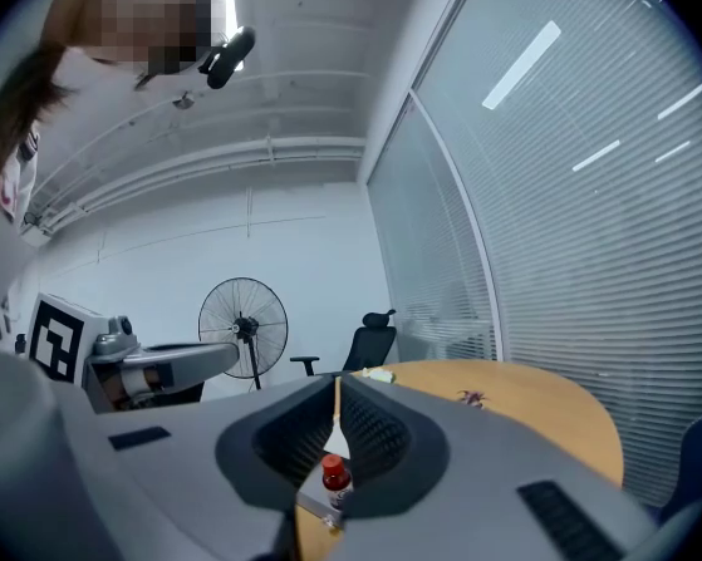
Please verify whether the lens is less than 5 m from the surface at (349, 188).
Yes
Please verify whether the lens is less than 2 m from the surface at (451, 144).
Yes
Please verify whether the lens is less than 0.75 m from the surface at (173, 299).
No
